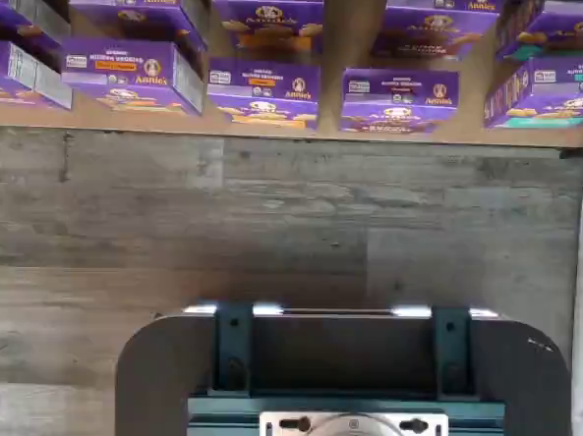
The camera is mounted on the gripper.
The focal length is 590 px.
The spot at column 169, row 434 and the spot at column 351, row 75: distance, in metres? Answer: 0.474m.
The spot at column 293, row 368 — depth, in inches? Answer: 26.2in.
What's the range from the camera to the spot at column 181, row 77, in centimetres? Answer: 78.1cm.
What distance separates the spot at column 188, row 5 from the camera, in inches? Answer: 30.9in.
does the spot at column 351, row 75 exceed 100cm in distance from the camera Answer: No.
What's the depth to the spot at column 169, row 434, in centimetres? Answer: 67.2cm.
